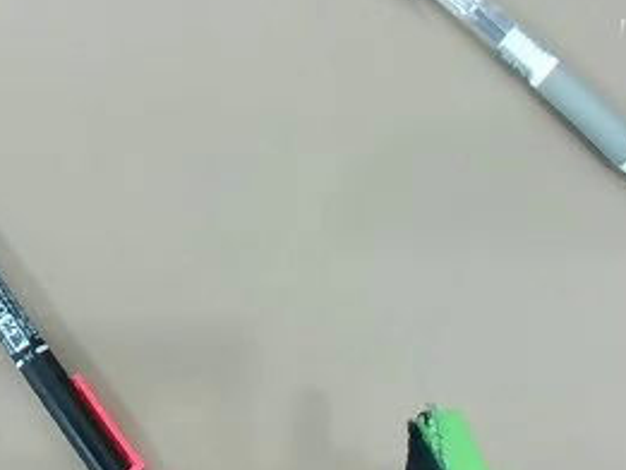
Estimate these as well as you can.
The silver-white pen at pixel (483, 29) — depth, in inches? 10 inches
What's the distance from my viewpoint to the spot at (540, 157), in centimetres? 25 centimetres
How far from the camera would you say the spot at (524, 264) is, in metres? 0.25 metres
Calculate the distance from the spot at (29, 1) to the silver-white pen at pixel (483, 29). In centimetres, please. 14 centimetres
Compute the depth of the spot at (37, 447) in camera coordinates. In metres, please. 0.24 metres
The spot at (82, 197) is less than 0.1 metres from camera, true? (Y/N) N
